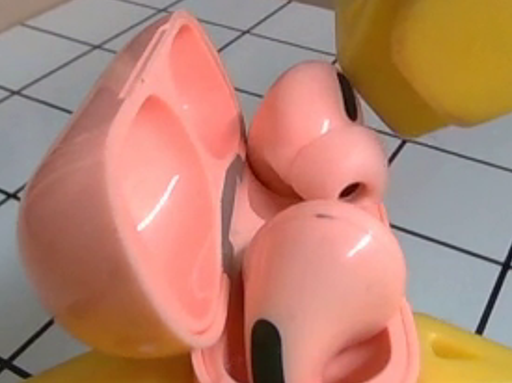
Operator: Along the viewing direction, how far away is the salmon-pink charging case located at <144, 205>?
Robot: ~6.5 cm
Operator: Can I get the width of the seated earbud located at <323, 266>?
Robot: ~1.5 cm
